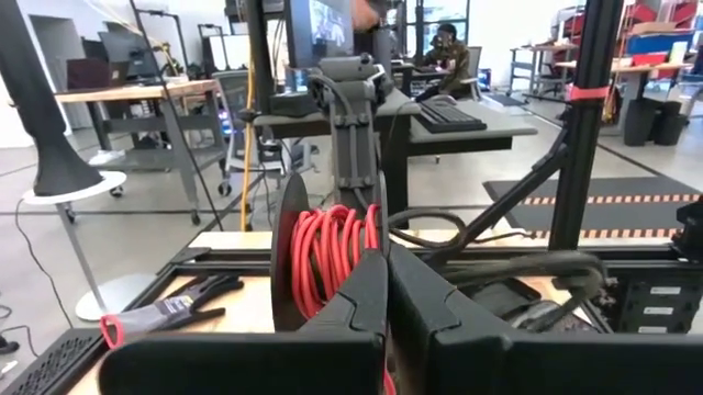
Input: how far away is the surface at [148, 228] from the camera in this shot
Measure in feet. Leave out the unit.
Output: 9.5
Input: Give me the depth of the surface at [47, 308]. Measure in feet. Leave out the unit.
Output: 6.5
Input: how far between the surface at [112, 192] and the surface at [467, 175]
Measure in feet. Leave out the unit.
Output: 12.1
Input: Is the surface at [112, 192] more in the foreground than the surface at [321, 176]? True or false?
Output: false
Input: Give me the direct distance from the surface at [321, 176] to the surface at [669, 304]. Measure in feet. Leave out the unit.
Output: 8.9
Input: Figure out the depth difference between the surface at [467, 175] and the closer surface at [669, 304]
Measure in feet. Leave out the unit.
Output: 9.4
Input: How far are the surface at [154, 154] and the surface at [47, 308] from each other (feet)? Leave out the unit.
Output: 5.8
